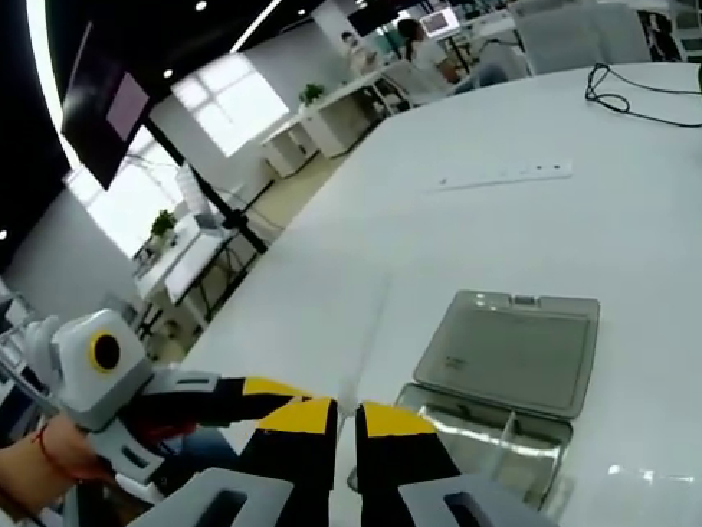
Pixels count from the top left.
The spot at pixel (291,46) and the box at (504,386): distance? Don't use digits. Six hundred seventy-eight centimetres.
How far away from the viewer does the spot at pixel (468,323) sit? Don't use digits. Thirty centimetres.
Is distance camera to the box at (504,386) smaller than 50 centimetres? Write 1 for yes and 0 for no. 1
